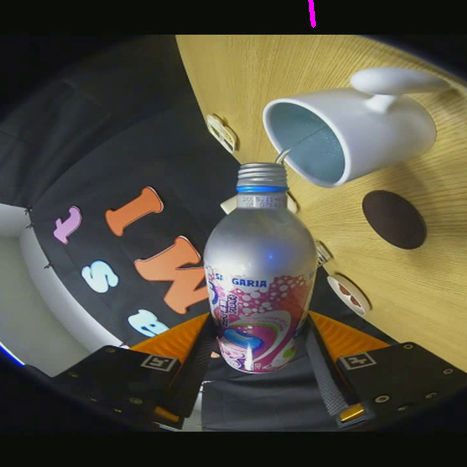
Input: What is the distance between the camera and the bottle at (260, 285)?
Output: The depth is 3.7 in.
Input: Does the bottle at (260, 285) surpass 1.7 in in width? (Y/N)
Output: Y
